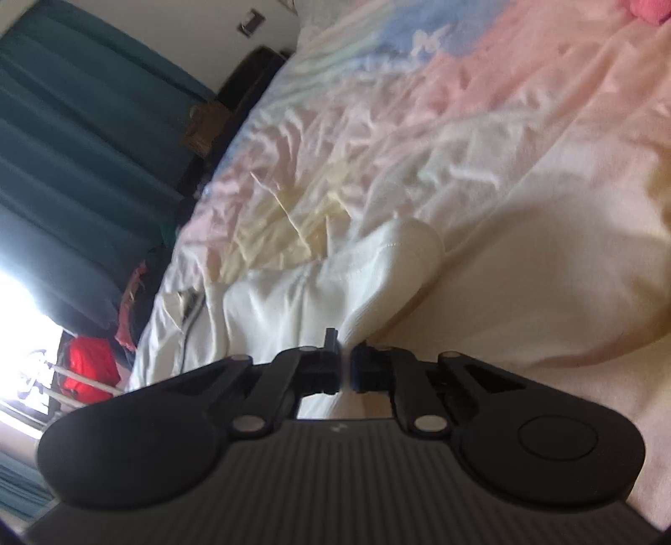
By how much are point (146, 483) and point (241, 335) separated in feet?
0.84

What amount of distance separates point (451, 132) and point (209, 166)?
1038mm

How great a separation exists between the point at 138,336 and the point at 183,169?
101.0 centimetres

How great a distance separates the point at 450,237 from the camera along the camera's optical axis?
0.18 meters

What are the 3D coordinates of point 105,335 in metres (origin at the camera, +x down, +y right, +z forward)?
(0.372, -1.186, 1.207)

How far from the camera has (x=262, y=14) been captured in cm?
103.7

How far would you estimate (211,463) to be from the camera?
1.69 inches

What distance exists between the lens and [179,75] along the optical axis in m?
1.50

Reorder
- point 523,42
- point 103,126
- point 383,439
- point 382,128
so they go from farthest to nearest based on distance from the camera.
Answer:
1. point 103,126
2. point 382,128
3. point 523,42
4. point 383,439

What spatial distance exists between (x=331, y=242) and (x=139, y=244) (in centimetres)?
155.8

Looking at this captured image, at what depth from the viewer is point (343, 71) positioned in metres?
0.45

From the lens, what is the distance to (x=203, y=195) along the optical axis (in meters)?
0.69

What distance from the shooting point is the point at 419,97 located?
27.3 centimetres

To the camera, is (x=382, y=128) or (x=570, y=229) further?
(x=382, y=128)

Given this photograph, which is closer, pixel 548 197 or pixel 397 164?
pixel 548 197

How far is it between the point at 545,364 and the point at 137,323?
1.23 m

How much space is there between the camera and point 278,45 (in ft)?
3.99

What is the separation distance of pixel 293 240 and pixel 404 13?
41.1cm

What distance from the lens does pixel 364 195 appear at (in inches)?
10.71

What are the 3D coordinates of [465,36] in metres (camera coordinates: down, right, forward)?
(-0.241, 0.133, 0.251)

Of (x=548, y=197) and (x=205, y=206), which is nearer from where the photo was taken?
(x=548, y=197)

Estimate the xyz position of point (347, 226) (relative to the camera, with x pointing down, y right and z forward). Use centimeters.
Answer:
(-3.0, 0.5, 27.1)

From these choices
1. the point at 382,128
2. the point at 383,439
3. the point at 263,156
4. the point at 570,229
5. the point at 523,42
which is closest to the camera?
the point at 383,439
